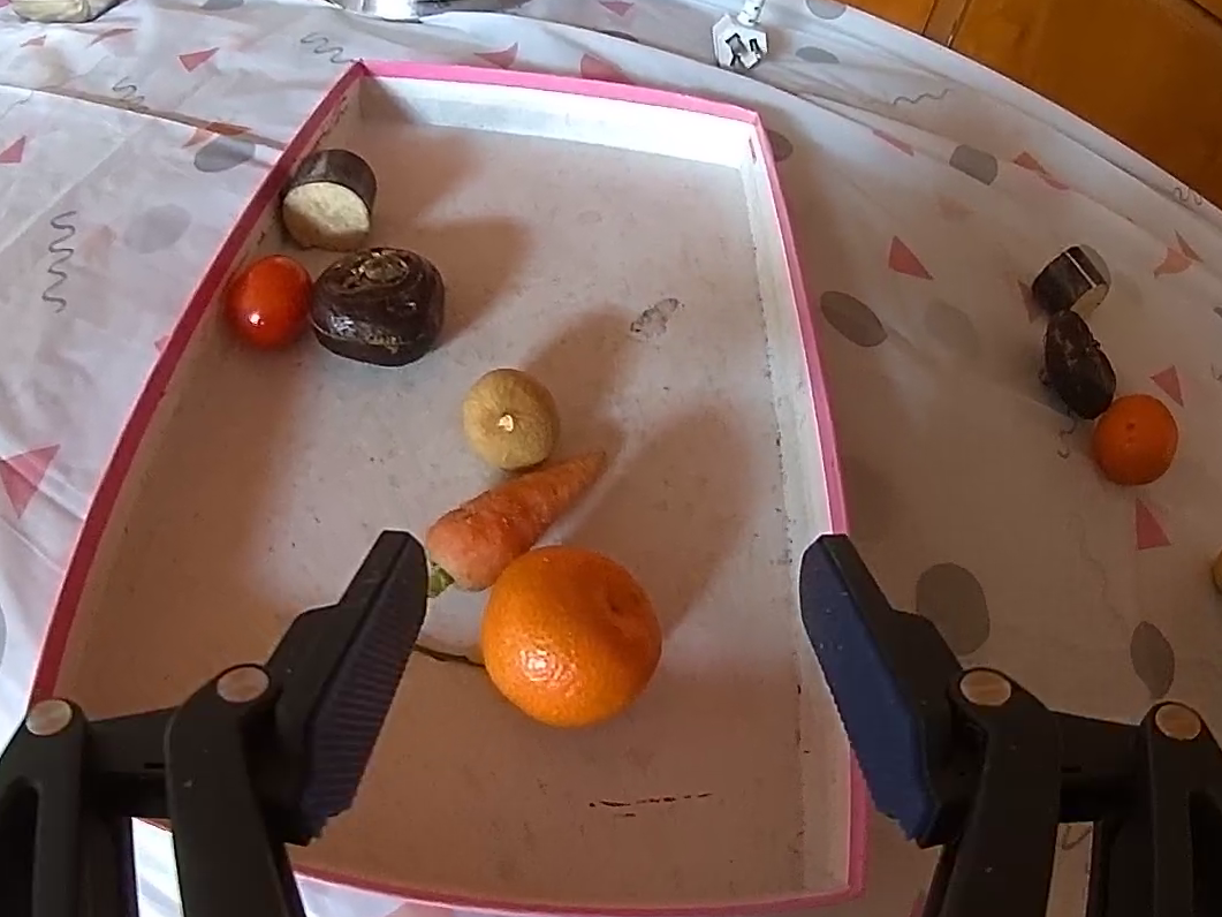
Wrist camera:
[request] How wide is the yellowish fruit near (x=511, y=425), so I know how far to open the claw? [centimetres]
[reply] 2.6cm
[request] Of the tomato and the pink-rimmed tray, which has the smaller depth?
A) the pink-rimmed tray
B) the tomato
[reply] B)
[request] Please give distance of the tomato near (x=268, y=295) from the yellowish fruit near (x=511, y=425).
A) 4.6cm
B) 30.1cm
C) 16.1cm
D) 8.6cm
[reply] D)
